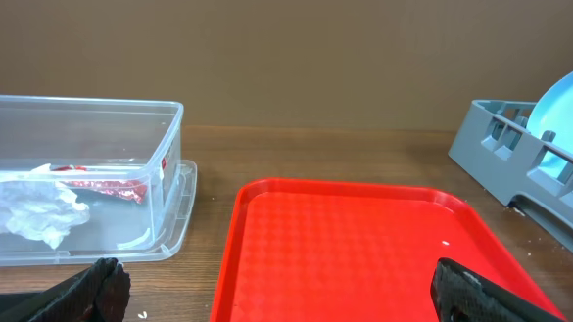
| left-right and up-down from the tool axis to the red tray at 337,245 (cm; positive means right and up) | [6.2, -16.3] |
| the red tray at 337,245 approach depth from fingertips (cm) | 20.3 |
